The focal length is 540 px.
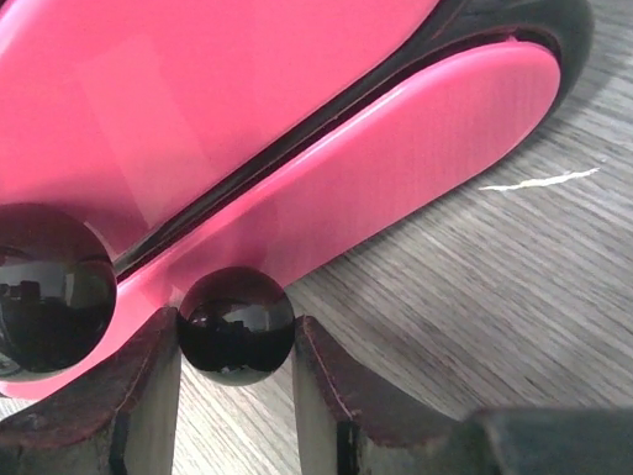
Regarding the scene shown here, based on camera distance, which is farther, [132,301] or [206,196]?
[132,301]

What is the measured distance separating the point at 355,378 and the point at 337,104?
0.049 metres

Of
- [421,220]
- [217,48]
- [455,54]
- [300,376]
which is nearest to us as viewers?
[217,48]

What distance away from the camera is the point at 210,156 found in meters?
0.094

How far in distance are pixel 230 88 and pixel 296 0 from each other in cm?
1.6

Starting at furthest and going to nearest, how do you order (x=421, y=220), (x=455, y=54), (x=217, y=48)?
1. (x=421, y=220)
2. (x=455, y=54)
3. (x=217, y=48)

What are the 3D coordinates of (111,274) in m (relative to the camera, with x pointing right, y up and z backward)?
(-0.036, -0.007, -0.091)

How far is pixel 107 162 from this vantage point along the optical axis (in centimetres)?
8.5

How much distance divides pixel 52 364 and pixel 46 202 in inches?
1.10

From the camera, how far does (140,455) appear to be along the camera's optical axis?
80 millimetres

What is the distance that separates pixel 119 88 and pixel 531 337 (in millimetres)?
110

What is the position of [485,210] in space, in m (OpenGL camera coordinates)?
(0.043, 0.007, -0.146)

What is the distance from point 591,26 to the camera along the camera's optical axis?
111 millimetres

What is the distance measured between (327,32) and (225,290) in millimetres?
67

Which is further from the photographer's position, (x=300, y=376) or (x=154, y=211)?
(x=300, y=376)

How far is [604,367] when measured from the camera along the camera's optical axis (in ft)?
0.414

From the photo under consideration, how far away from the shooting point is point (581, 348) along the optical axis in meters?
0.129

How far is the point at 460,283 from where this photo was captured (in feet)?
0.476

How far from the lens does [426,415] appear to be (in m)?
0.080

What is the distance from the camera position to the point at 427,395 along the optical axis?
0.143 metres

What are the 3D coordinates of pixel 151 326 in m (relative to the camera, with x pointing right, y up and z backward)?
(-0.040, -0.021, -0.124)

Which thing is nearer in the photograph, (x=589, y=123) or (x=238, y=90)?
(x=238, y=90)
